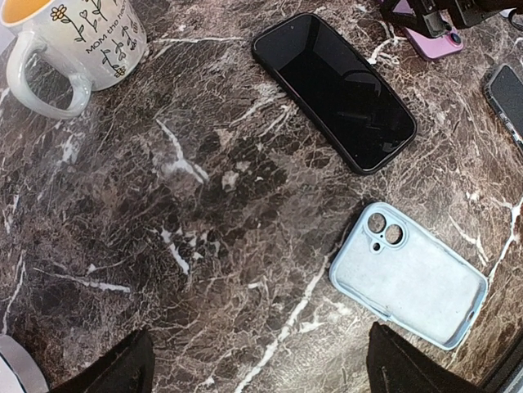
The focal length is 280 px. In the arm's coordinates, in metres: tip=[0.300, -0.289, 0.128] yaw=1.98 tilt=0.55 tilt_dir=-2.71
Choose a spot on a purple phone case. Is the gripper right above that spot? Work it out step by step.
Purple phone case: pixel (431, 49)
Going straight down, the gripper lands at: (263, 288)
Error right in the picture: about 0.173 m
Error up in the picture: about 0.213 m
Picture right, in the arm's axes = (cos(yaw), sin(yaw)) = (cos(1.98), sin(1.98)) = (-0.398, 0.917)
Picture up, in the arm's axes = (-sin(yaw), cos(yaw)) = (-0.917, -0.398)
Move = error right * picture right + error up * picture up = 0.173 * (-0.398, 0.917) + 0.213 * (-0.917, -0.398) = (-0.264, 0.074) m
New position = tip + move = (0.300, -0.289) + (-0.264, 0.074) = (0.036, -0.215) m
Length of the move = sqrt((-0.264)^2 + 0.074^2) = 0.274 m
Lined up (within 0.02 m)? 0.274 >= 0.02, so no
